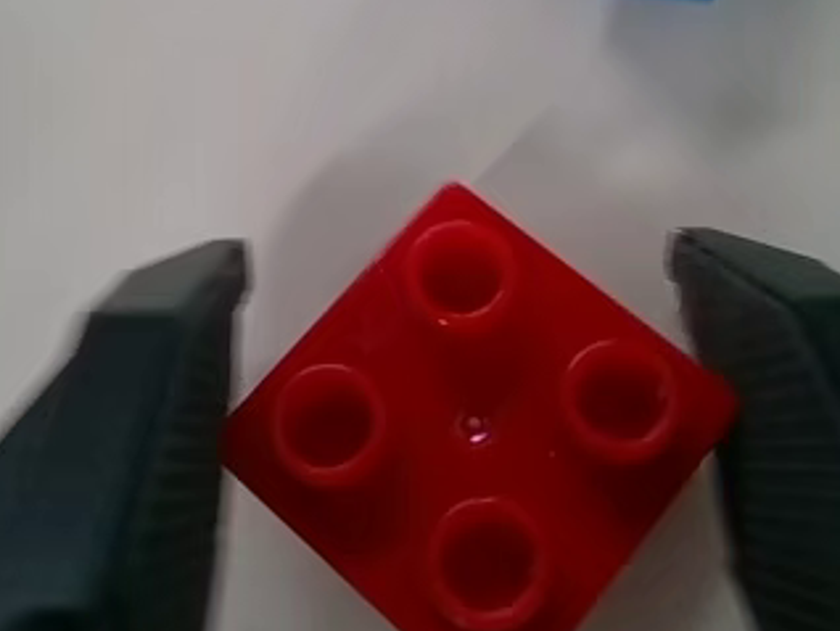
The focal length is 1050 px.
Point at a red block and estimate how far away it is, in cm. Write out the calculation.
Position in the image: (476, 434)
Edge pixels: (336, 303), (624, 563)
Size in the image = sqrt((624 - 336)**2 + (563 - 303)**2) = 388 px
Actual size ~ 3.1 cm
Distance from the camera = focal length * actual size / size in the image = 1050 * 3.1 / 388 = 8.4 cm
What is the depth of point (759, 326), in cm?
8.6
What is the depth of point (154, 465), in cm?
7.1
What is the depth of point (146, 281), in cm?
9.7
